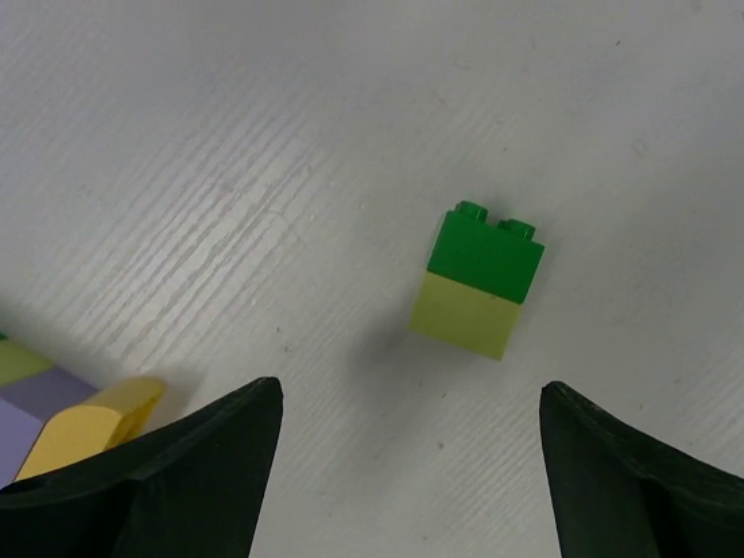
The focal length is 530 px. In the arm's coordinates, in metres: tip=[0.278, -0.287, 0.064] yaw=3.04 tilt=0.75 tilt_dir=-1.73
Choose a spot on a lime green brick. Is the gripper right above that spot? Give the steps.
Lime green brick: at (456, 313)
Going straight down, the gripper lands at: (405, 361)
Error right in the picture ≈ 0.016 m
Error up in the picture ≈ 0.022 m
Picture right, in the arm's axes = (cos(yaw), sin(yaw)) = (cos(3.04), sin(3.04)) = (-0.995, 0.101)
Picture up, in the arm's axes = (-sin(yaw), cos(yaw)) = (-0.101, -0.995)
Move = error right × picture right + error up × picture up = 0.016 × (-0.995, 0.101) + 0.022 × (-0.101, -0.995) = (-0.018, -0.020) m
Target = tip + move = (0.278, -0.287) + (-0.018, -0.020) = (0.260, -0.307) m
Distance to move = √((-0.018)² + (-0.020)²) = 0.027 m
Lined up (within 0.02 m)? 0.027 ≥ 0.02, so no
